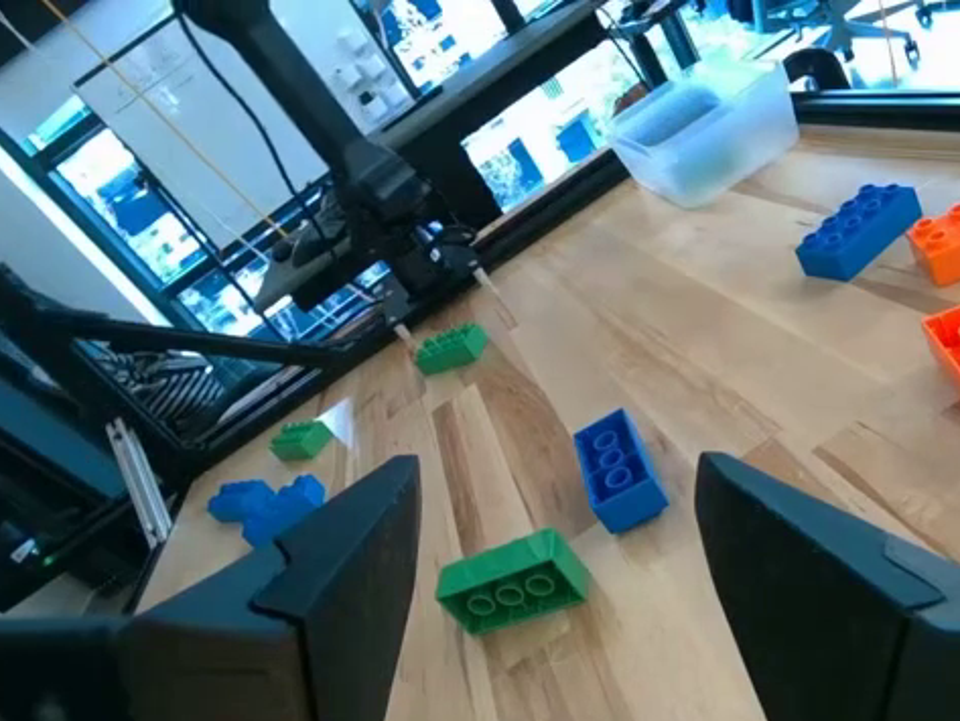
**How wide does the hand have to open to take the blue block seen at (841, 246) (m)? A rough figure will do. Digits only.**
0.03

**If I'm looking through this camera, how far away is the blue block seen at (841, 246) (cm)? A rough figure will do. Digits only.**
37

